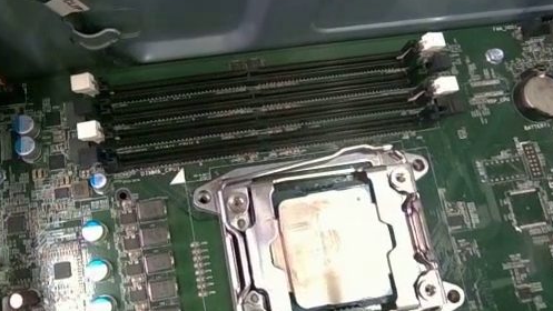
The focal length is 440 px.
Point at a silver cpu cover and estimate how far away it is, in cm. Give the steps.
Location: (325, 233)
Edges: (229, 267), (425, 229)
Size in the image = √((425 - 229)² + (267 - 229)²) = 200 px
True size ≈ 8.2 cm
Distance from the camera = focal length × true size / size in the image = 440 × 8.2 / 200 = 18.0 cm
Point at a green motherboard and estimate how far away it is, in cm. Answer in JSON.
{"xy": [499, 188], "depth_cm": 19.3}
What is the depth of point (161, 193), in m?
0.181
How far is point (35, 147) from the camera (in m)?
0.173
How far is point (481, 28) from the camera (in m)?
0.211
